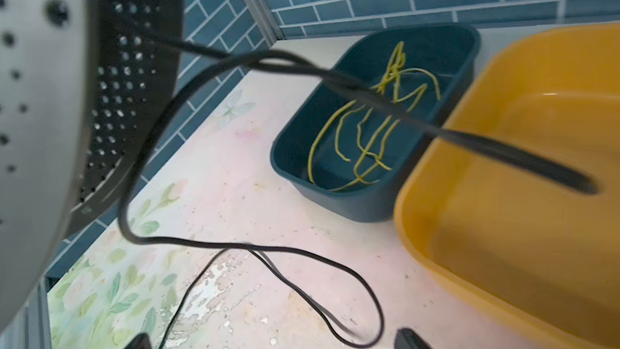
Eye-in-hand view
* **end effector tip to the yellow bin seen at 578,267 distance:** 25 centimetres.
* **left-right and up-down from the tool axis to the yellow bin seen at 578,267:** Right 22 centimetres and down 6 centimetres.
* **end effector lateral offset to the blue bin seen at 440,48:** Right 21 centimetres.
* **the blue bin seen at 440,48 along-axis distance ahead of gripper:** 33 centimetres.
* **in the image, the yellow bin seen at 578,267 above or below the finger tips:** Above.
